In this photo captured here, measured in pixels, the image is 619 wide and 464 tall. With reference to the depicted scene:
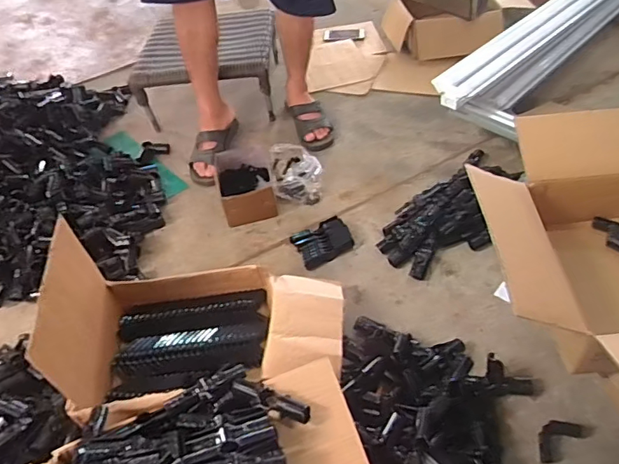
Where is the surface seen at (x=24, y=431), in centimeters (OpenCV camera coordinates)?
(-48.7, 34.0, 91.5)

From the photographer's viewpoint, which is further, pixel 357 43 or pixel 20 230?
pixel 357 43

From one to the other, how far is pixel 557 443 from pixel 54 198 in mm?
1164

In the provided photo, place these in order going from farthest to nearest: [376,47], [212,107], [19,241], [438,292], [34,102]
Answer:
[376,47], [34,102], [212,107], [19,241], [438,292]

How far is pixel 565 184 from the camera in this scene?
1151mm

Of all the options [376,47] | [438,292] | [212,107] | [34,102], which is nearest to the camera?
[438,292]

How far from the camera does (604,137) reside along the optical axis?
3.556 feet

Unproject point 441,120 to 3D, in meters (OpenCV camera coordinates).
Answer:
(0.410, -0.345, 1.506)

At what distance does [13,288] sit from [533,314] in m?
1.088

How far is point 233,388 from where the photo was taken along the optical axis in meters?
0.818

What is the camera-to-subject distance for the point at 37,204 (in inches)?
48.57

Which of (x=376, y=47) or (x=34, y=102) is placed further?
(x=376, y=47)

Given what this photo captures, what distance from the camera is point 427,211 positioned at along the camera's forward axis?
1.171m

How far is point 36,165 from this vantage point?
147.3 centimetres

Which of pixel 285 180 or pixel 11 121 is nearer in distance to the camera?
pixel 285 180

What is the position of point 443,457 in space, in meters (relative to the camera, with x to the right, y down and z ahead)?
(0.210, 0.347, 0.784)

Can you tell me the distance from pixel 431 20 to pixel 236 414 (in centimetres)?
138.1

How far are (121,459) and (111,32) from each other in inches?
73.72

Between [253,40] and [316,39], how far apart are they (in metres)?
0.451

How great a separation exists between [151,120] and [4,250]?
585 millimetres

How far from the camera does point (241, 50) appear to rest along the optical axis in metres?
1.529

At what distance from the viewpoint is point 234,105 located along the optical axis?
5.432 feet

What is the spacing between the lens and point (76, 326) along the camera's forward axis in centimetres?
85.2
